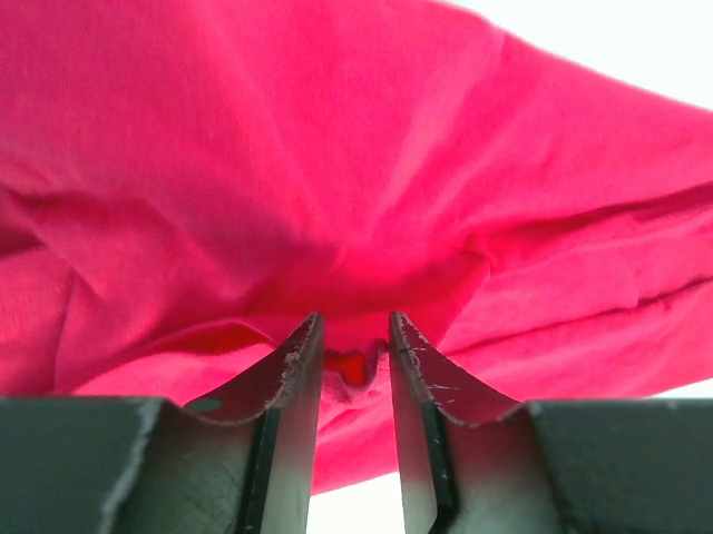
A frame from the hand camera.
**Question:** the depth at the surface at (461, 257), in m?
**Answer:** 0.212

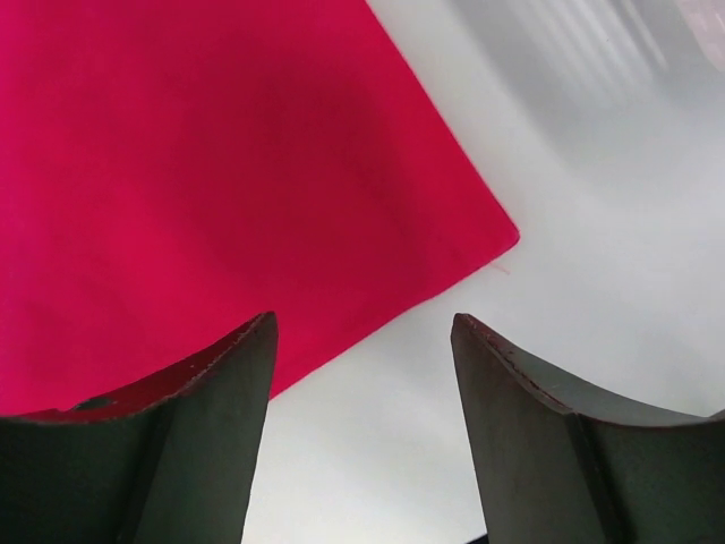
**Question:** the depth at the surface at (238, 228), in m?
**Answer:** 0.185

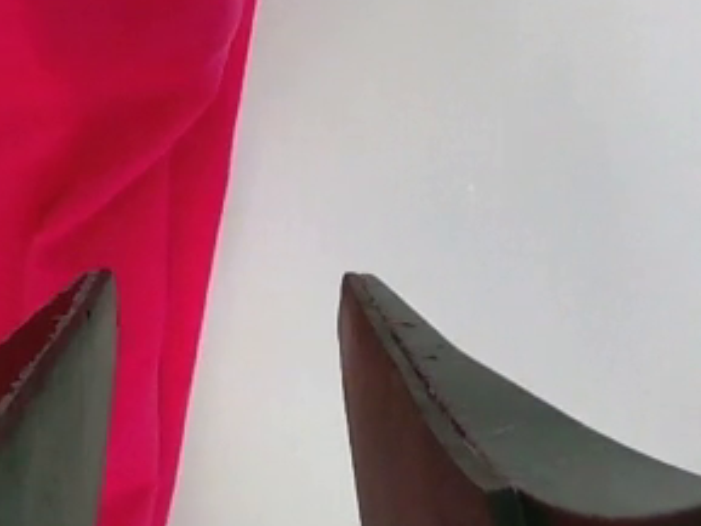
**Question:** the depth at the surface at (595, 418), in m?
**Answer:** 0.276

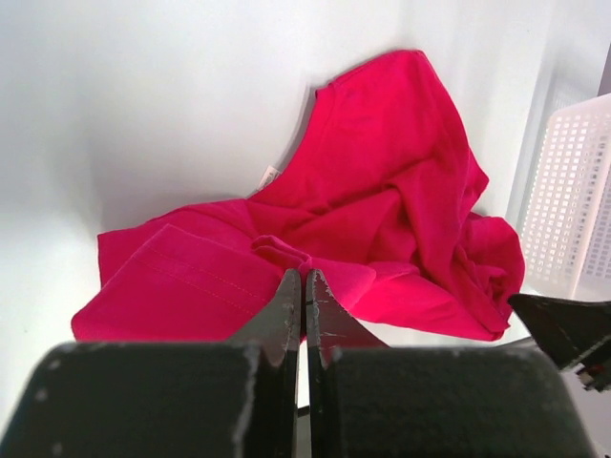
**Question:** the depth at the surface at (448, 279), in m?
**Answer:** 0.386

